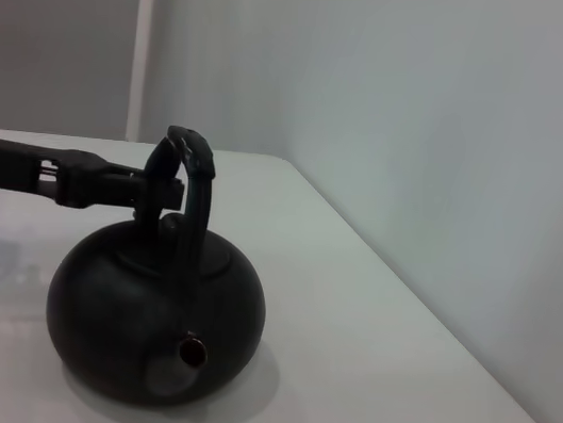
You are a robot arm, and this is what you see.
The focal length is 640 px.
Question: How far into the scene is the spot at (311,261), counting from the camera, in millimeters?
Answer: 593

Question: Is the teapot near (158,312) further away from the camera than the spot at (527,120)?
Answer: No

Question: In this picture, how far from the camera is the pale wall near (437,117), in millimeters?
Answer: 551

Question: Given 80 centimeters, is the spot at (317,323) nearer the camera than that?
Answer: Yes

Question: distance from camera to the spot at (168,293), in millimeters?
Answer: 341

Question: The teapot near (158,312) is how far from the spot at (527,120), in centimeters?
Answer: 29.3

